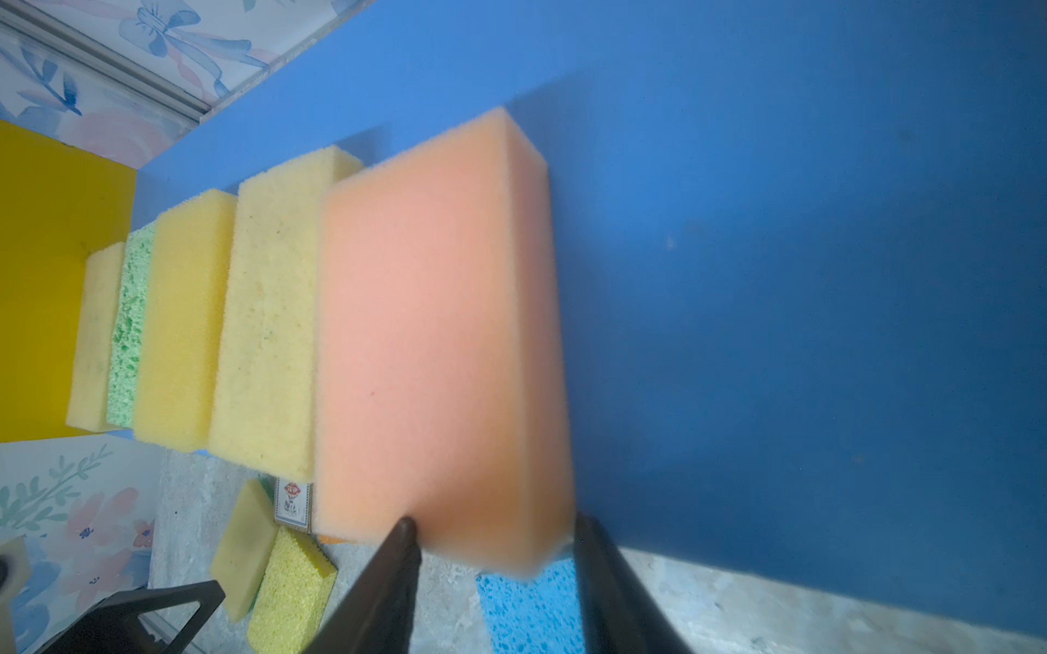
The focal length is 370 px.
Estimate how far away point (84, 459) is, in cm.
51.1
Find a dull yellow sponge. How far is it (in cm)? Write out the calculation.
Location: (89, 393)
Edge pixels: (90, 430), (99, 251)
Size in pixels = sqrt((99 - 90)**2 + (430 - 251)**2) = 179 px
Actual size ~ 11.8 cm
Depth = focal length * actual size / size in pixels = 370 * 11.8 / 179 = 24.4 cm
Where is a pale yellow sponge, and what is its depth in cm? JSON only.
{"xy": [194, 228], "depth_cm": 17.3}
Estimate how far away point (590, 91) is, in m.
0.109
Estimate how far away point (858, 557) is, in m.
0.071
